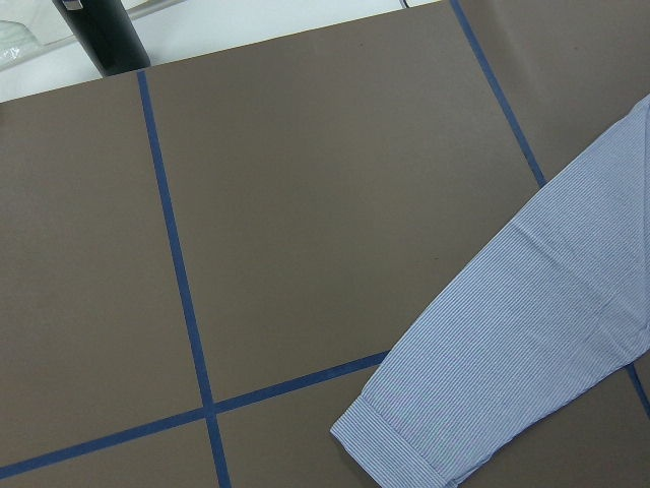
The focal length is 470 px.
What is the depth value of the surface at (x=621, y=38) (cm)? Its depth is about 58.6 centimetres.
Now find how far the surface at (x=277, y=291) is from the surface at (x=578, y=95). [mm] Close to 422 millimetres.
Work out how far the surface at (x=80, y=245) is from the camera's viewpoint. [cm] Roughly 49.4 centimetres from the viewpoint.
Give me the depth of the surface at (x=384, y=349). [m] The camera is 0.464 metres from the surface at (x=384, y=349).
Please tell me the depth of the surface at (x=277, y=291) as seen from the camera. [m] It's 0.480 metres away.
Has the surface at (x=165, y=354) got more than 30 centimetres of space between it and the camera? yes
